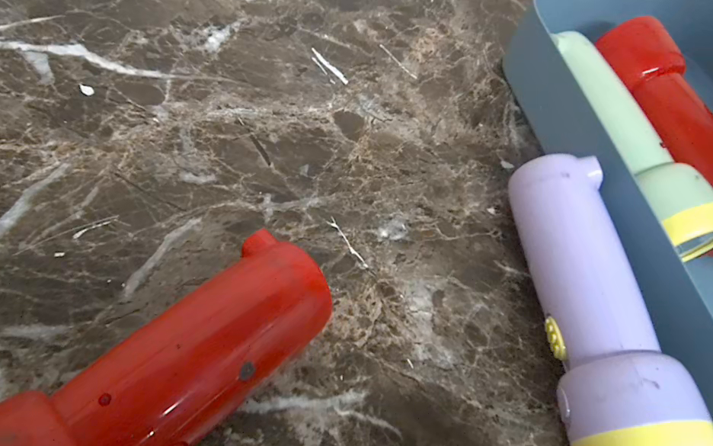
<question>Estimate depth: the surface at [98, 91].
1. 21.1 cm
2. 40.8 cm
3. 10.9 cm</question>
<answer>1</answer>
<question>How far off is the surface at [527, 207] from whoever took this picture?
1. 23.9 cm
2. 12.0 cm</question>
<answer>1</answer>
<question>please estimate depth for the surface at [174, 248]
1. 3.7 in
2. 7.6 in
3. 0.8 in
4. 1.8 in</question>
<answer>2</answer>
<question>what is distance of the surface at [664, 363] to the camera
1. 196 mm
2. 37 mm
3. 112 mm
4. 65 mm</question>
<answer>1</answer>
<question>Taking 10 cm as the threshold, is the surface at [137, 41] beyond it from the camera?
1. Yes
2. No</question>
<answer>1</answer>
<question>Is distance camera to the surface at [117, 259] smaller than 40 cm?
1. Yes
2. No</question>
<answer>1</answer>
